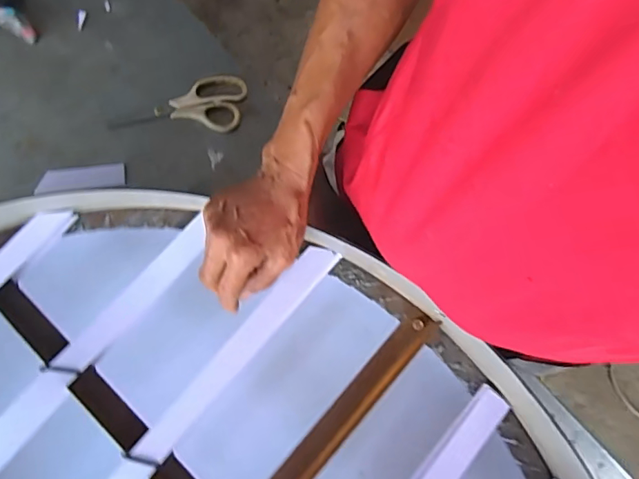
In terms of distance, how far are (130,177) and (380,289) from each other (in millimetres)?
343

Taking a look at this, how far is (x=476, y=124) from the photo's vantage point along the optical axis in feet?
0.879

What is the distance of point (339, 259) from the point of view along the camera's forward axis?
535 mm

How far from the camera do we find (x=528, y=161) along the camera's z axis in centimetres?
25.6

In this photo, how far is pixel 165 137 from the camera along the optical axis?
0.619 meters

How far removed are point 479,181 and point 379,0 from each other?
0.194 meters

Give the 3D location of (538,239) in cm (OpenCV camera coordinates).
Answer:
(11.9, -0.2, 29.0)

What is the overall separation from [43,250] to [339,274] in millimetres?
320

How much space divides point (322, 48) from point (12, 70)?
478mm

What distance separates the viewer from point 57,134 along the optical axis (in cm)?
60.9

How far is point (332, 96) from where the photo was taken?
41.4cm

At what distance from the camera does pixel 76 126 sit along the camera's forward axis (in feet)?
2.018

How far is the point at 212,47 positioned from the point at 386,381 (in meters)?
0.473

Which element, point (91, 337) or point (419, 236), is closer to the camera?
point (419, 236)

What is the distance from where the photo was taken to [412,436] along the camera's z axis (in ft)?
1.944

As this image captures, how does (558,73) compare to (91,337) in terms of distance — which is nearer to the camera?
(558,73)

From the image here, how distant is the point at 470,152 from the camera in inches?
11.13

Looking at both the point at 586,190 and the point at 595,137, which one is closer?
the point at 595,137

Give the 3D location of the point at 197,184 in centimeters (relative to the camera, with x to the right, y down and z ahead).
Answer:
(-15.8, -7.1, 61.1)

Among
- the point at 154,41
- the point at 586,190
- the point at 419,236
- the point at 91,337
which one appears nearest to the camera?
the point at 586,190

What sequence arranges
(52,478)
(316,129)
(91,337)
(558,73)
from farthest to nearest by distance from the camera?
(52,478)
(91,337)
(316,129)
(558,73)

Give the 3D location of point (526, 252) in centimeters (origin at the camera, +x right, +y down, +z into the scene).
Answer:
(11.7, 0.6, 30.4)

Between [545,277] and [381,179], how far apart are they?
0.453ft
